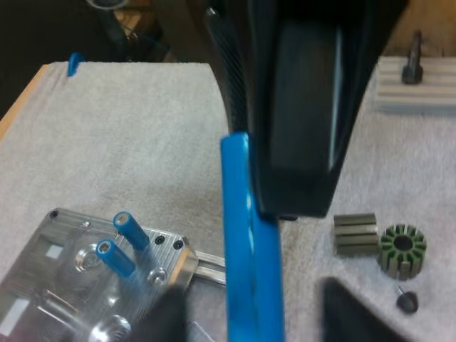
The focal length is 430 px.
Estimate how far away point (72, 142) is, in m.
0.65
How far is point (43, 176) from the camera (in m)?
0.62
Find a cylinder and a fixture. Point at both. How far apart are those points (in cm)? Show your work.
Cylinder: pixel (117, 259), depth ≈ 40.3 cm
Fixture: pixel (63, 298), depth ≈ 42.5 cm
Difference across the image ≈ 7.1 cm
Depth difference = 42.5 − 40.3 = 2.2 cm
Total distance = √(difference across the image² + depth difference²) = √(7.1² + 2.2²) = 7.4 cm
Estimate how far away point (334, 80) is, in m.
0.13
